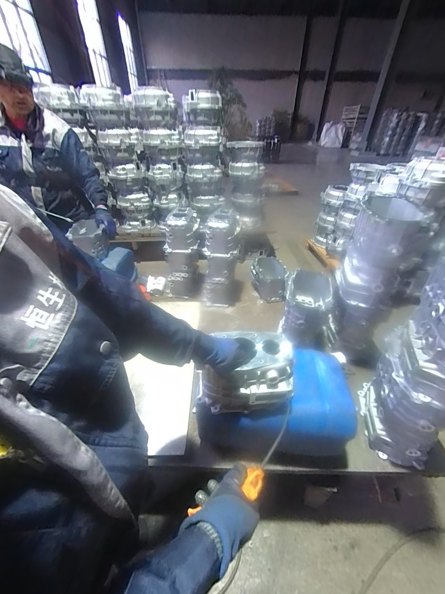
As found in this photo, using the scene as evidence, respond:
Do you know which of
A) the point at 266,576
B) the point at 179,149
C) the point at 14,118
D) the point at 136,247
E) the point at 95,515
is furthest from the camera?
the point at 136,247

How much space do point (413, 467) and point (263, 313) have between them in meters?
0.84

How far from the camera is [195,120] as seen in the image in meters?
2.17

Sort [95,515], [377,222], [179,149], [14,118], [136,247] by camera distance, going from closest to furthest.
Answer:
[95,515], [377,222], [14,118], [179,149], [136,247]

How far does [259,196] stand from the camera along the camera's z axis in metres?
2.48

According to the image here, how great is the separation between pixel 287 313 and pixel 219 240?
47.8cm

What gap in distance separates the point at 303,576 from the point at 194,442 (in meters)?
0.69

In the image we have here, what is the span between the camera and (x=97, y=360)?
230mm

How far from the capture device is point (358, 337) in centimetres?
103.3

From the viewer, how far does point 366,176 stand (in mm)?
2039

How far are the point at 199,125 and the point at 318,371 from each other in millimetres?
2383

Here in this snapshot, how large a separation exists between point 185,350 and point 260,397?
276mm

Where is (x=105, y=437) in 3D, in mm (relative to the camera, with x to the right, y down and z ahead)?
(-118, 142, 237)

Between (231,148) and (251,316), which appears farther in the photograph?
(231,148)

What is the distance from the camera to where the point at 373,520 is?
101.3 centimetres

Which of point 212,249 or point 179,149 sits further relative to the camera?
point 179,149

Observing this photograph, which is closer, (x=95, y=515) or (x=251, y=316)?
(x=95, y=515)

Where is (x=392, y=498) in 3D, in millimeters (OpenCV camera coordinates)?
(754, 894, 1046)

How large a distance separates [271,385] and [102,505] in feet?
1.54

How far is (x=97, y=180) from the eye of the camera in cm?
143.6

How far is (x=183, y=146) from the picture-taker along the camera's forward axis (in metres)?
2.06

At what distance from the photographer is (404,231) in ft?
2.27

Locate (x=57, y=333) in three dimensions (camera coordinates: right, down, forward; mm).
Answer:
(-139, 31, 199)
